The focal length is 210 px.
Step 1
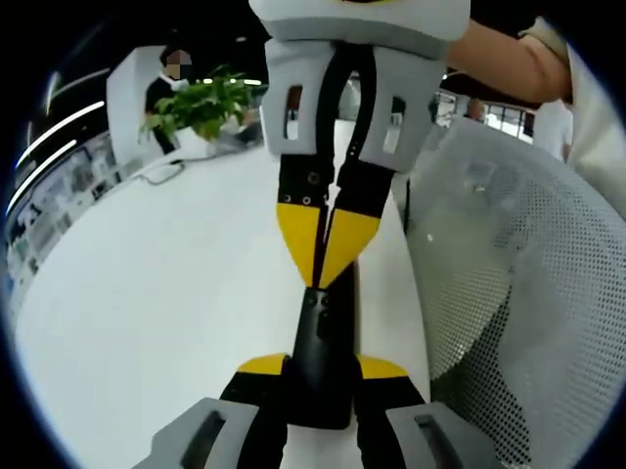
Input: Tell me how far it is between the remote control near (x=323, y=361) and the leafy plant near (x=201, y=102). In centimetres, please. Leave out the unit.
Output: 68.1
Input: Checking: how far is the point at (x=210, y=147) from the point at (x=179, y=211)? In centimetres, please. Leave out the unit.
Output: 38.7
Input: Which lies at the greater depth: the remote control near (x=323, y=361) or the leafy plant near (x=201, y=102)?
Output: leafy plant
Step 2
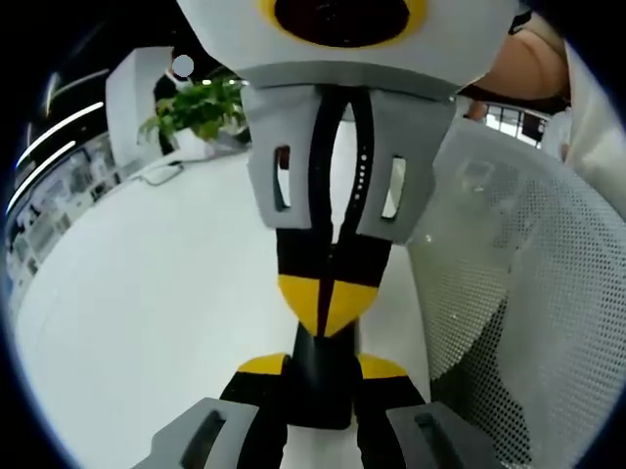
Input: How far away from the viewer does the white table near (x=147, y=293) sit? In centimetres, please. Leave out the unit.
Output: 15.9
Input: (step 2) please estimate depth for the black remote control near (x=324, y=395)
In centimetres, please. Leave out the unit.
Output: 9.7
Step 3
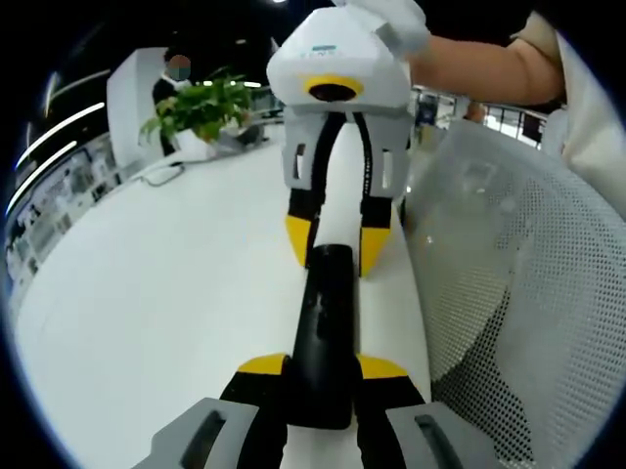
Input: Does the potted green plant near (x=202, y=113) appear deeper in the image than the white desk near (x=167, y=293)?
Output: Yep.
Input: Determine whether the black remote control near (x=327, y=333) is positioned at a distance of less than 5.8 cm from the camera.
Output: Nope.
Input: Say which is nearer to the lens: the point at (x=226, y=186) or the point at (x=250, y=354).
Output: point at (x=250, y=354)
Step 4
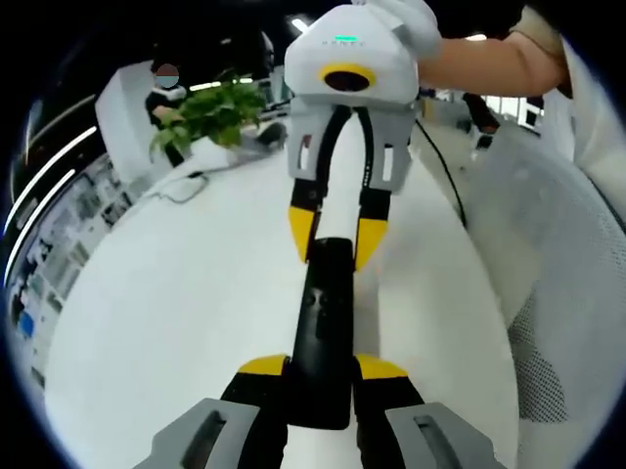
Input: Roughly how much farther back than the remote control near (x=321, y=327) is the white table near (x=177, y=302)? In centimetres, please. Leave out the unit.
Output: 10.2
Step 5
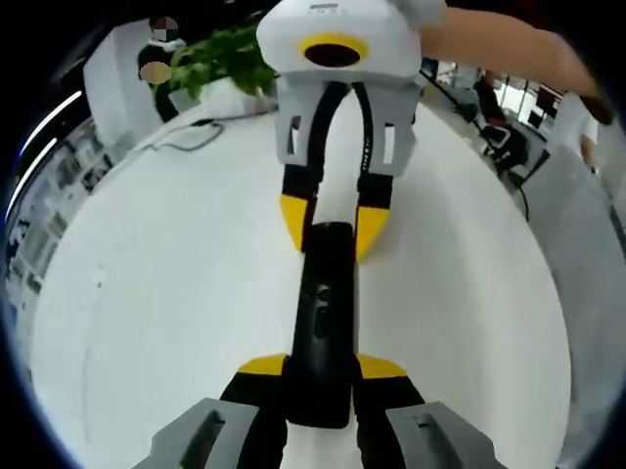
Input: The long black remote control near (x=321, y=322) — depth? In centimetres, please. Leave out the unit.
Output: 11.5
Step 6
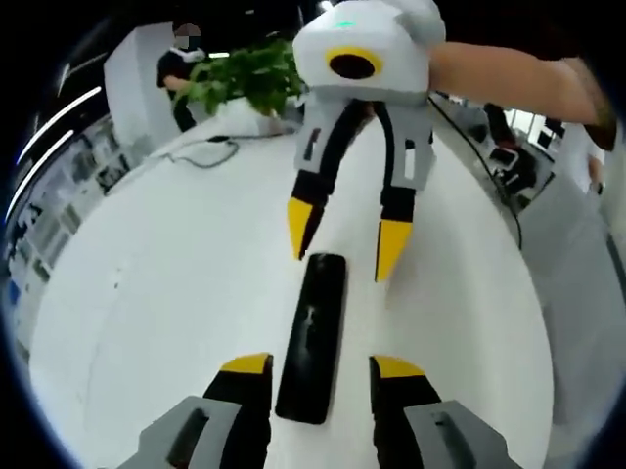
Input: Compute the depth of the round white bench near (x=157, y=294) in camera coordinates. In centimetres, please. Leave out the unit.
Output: 18.8
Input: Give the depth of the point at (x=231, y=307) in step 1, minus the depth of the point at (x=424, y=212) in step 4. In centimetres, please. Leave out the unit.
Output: -11.7
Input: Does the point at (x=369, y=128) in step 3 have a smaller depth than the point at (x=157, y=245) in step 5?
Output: Yep.
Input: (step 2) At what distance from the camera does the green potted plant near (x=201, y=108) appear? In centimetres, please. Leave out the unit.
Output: 42.2
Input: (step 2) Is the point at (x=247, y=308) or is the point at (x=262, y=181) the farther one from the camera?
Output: point at (x=247, y=308)
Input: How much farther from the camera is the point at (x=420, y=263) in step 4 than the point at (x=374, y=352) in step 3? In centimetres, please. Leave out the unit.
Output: 8.5
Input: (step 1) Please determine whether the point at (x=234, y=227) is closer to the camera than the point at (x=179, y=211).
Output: Yep.
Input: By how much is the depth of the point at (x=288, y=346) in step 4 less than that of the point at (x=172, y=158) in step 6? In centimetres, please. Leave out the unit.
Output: 32.9
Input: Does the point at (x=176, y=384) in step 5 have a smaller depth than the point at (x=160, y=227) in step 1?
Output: Yep.
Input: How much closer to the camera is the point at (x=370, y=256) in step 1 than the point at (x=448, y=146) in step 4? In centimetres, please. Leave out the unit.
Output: 209.6
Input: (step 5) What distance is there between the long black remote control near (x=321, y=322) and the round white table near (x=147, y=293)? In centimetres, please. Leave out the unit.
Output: 18.0
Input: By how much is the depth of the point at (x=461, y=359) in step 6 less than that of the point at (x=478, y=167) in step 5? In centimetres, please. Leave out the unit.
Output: 13.5
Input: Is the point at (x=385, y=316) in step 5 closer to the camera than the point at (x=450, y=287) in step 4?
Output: Yep.
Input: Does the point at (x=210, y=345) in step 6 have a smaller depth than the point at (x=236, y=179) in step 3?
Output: Yep.
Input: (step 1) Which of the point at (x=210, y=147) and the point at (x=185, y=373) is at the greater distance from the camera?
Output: point at (x=210, y=147)
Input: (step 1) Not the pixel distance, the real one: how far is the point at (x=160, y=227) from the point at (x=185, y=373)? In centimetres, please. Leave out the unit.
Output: 25.3
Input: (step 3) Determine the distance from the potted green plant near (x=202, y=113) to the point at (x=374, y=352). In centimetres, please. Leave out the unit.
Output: 70.1
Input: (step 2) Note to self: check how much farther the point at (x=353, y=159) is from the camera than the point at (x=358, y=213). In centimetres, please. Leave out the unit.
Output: 38.2
